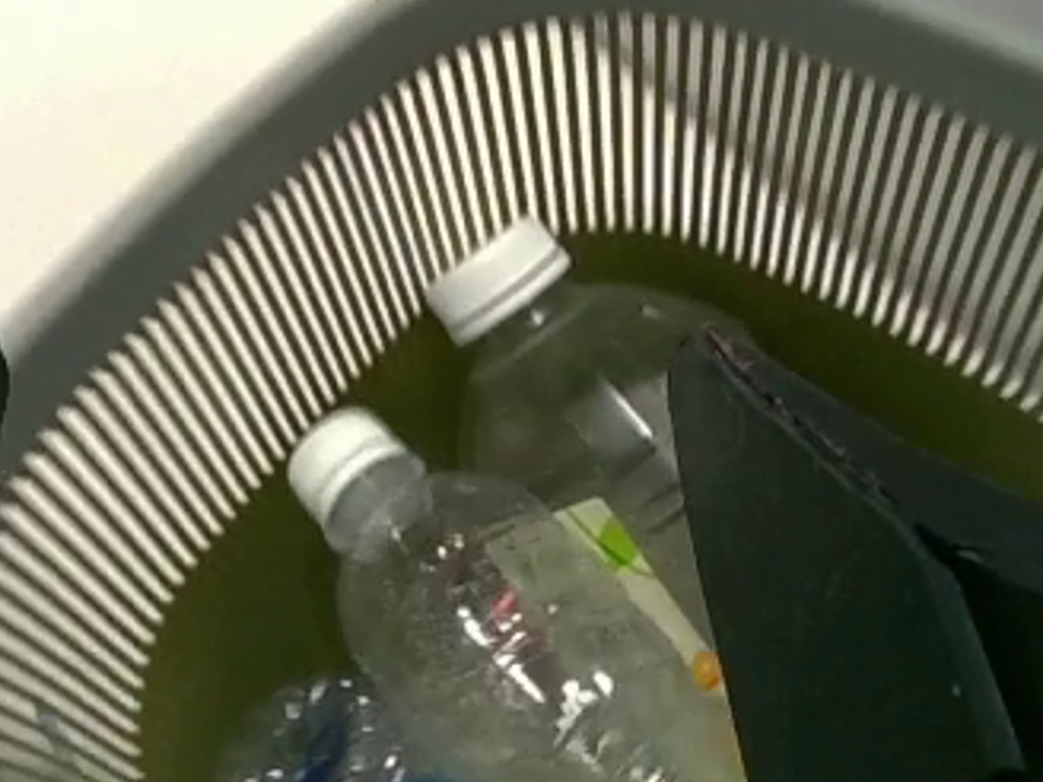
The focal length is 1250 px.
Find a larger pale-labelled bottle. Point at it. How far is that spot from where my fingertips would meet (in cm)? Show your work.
Where the fingertips would meet: pixel (335, 351), depth: about 14.9 cm
Larger pale-labelled bottle: pixel (532, 685), depth: about 30.1 cm
Ahead = object depth - fingertip depth = 30.1 - 14.9 = 15.2 cm
Right of the fingertips: about 4.1 cm
Down from the fingertips: about 9.8 cm
Straight-line distance = sqrt(ahead^2 + right^2 + down^2) = sqrt(15.2^2 + 4.1^2 + 9.8^2) = 18.5 cm
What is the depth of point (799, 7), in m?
0.293
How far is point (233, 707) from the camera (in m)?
0.329
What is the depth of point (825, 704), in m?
0.100
